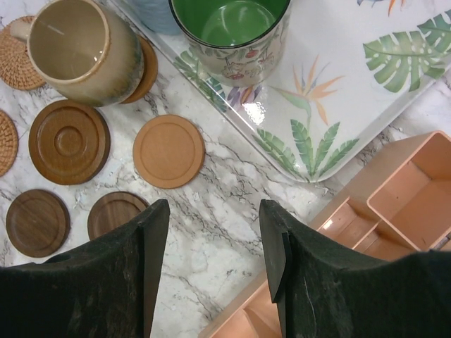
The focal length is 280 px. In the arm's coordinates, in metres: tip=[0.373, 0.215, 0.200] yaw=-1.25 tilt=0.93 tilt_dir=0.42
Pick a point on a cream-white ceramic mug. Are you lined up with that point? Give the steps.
Cream-white ceramic mug: pixel (85, 51)
Spot straight below the gripper: (239, 192)
Gap right in the picture ≈ -0.178 m
Gap up in the picture ≈ 0.170 m
Picture right, in the arm's axes = (cos(yaw), sin(yaw)) = (cos(-1.25), sin(-1.25)) = (0.315, -0.949)
Picture up, in the arm's axes = (-sin(yaw), cos(yaw)) = (0.949, 0.315)
Move = gap right × picture right + gap up × picture up = -0.178 × (0.315, -0.949) + 0.170 × (0.949, 0.315) = (0.105, 0.222) m
New position = tip + move = (0.373, 0.215) + (0.105, 0.222) = (0.478, 0.437) m
Distance to move = √(0.105² + 0.222²) = 0.246 m
Lined up (within 0.02 m)? 0.246 ≥ 0.02, so no
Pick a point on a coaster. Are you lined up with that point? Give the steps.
Coaster: pixel (69, 134)
Spot straight below the gripper: (239, 192)
Gap right in the picture ≈ -0.217 m
Gap up in the picture ≈ 0.076 m
Picture right, in the arm's axes = (cos(yaw), sin(yaw)) = (cos(-1.25), sin(-1.25)) = (0.315, -0.949)
Picture up, in the arm's axes = (-sin(yaw), cos(yaw)) = (0.949, 0.315)
Move = gap right × picture right + gap up × picture up = -0.217 × (0.315, -0.949) + 0.076 × (0.949, 0.315) = (0.004, 0.230) m
New position = tip + move = (0.373, 0.215) + (0.004, 0.230) = (0.377, 0.445) m
Distance to move = √(0.004² + 0.230²) = 0.230 m
Lined up (within 0.02 m)? 0.230 ≥ 0.02, so no
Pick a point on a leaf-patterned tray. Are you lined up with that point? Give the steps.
Leaf-patterned tray: pixel (361, 58)
Spot straight below the gripper: (239, 192)
Gap right in the picture ≈ 0.141 m
Gap up in the picture ≈ 0.150 m
Picture right, in the arm's axes = (cos(yaw), sin(yaw)) = (cos(-1.25), sin(-1.25)) = (0.315, -0.949)
Picture up, in the arm's axes = (-sin(yaw), cos(yaw)) = (0.949, 0.315)
Move = gap right × picture right + gap up × picture up = 0.141 × (0.315, -0.949) + 0.150 × (0.949, 0.315) = (0.187, -0.087) m
New position = tip + move = (0.373, 0.215) + (0.187, -0.087) = (0.560, 0.128) m
Distance to move = √(0.187² + (-0.087)²) = 0.206 m
Lined up (within 0.02 m)? 0.206 ≥ 0.02, so no
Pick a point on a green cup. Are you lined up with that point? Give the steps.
Green cup: pixel (237, 36)
Spot straight below the gripper: (239, 192)
Gap right in the picture ≈ 0.001 m
Gap up in the picture ≈ 0.179 m
Picture right, in the arm's axes = (cos(yaw), sin(yaw)) = (cos(-1.25), sin(-1.25)) = (0.315, -0.949)
Picture up, in the arm's axes = (-sin(yaw), cos(yaw)) = (0.949, 0.315)
Move = gap right × picture right + gap up × picture up = 0.001 × (0.315, -0.949) + 0.179 × (0.949, 0.315) = (0.170, 0.055) m
New position = tip + move = (0.373, 0.215) + (0.170, 0.055) = (0.543, 0.270) m
Distance to move = √(0.170² + 0.055²) = 0.179 m
Lined up (within 0.02 m)? 0.179 ≥ 0.02, so no
